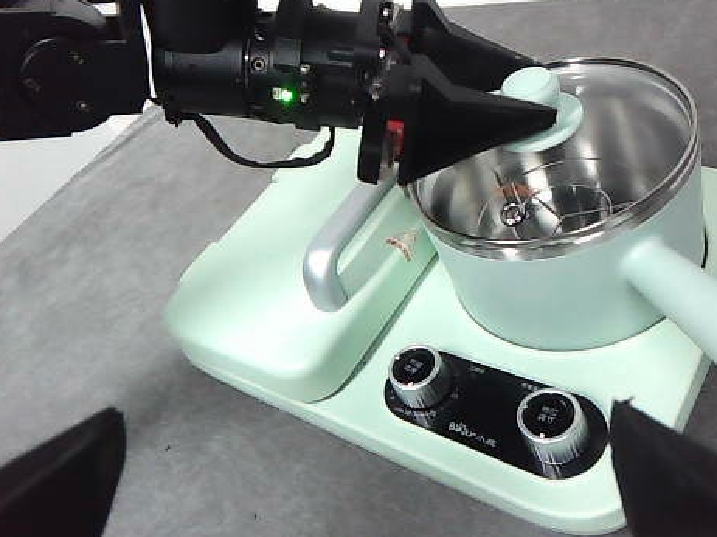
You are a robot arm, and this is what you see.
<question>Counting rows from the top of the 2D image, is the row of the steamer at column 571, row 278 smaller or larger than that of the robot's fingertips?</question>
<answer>Smaller.</answer>
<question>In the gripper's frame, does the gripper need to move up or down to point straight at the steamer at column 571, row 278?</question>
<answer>Down.</answer>
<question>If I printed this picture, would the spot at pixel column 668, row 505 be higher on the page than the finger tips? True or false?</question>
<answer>False.</answer>
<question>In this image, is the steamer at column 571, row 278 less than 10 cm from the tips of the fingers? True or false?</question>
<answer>False.</answer>
